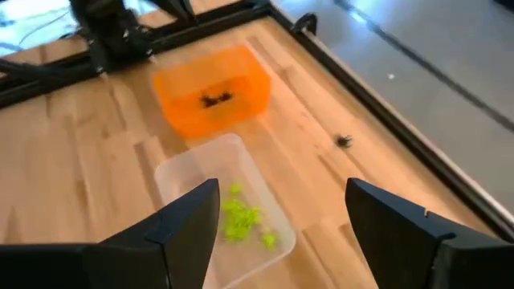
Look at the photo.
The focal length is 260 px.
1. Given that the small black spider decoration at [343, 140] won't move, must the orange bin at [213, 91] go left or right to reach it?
Right
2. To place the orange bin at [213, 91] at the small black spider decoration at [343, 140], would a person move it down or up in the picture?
Down
